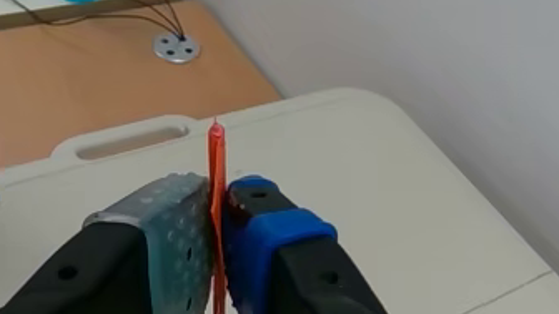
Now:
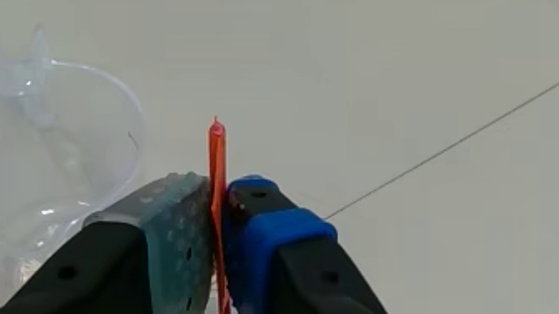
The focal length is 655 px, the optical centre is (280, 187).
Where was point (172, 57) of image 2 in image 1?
hidden
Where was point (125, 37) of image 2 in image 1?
hidden
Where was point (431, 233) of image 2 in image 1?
out of view
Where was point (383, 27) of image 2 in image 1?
[357, 234]
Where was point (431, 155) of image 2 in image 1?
out of view
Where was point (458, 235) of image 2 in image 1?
out of view
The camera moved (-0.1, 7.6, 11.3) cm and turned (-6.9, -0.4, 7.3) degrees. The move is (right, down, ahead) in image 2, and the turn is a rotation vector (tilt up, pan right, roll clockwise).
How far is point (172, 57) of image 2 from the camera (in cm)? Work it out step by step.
In image 1: hidden, so can't triangulate
Depth by eye ≈ 42.0 cm
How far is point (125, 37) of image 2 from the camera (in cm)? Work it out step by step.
In image 1: hidden, so can't triangulate
Depth by eye ≈ 42.4 cm
